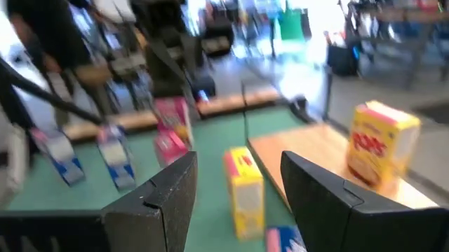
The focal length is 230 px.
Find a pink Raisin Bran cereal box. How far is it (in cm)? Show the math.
Location: (172, 108)
Endpoints: (158, 125), (189, 120)
Size in pixels = √((189 − 158)² + (125 − 120)²) = 31 px
Real size ≈ 7.7 cm
Distance = focal length × real size ÷ size in pixels = 230 × 7.7 ÷ 31 = 57.1 cm
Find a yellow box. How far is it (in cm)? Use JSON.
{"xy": [243, 175], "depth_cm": 30.5}
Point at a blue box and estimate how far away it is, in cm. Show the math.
Location: (53, 143)
Endpoints: (44, 131), (81, 180)
Size in pixels = √((81 − 44)² + (180 − 131)²) = 61 px
Real size ≈ 13.1 cm
Distance = focal length × real size ÷ size in pixels = 230 × 13.1 ÷ 61 = 49.4 cm
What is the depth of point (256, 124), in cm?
67.6
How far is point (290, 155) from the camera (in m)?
0.098
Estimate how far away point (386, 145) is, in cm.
31.8
